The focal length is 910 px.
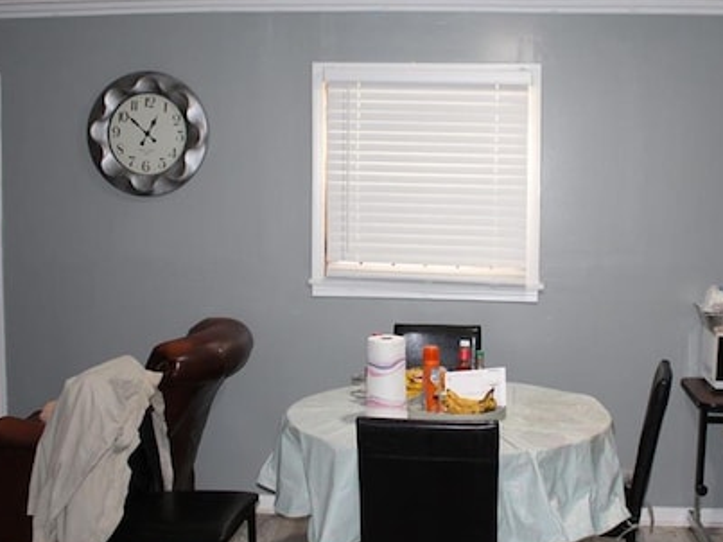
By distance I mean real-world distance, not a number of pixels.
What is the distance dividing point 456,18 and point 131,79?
1.61 metres

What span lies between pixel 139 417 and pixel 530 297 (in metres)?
1.99

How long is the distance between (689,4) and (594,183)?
94 centimetres

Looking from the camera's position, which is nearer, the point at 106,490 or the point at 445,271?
the point at 106,490

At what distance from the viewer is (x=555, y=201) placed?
4325 mm

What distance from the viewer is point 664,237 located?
4295 millimetres

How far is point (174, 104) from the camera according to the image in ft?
14.7

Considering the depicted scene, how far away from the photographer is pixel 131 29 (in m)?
4.55

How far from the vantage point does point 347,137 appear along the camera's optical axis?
441 cm

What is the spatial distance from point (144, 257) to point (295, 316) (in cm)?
82

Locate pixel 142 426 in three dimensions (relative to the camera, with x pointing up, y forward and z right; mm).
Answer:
(-558, 3348, -785)

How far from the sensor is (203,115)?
449cm

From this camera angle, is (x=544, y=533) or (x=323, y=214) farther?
(x=323, y=214)

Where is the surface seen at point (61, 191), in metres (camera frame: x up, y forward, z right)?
(0.40, 4.67, -1.50)

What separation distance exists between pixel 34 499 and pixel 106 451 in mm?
346

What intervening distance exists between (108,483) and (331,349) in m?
1.59

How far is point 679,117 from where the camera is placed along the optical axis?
4247mm

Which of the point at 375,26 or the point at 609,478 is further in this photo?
the point at 375,26

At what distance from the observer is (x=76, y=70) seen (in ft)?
15.1

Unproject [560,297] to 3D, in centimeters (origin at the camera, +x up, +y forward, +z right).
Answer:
(-13, 436, 96)

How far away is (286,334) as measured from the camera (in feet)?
14.9
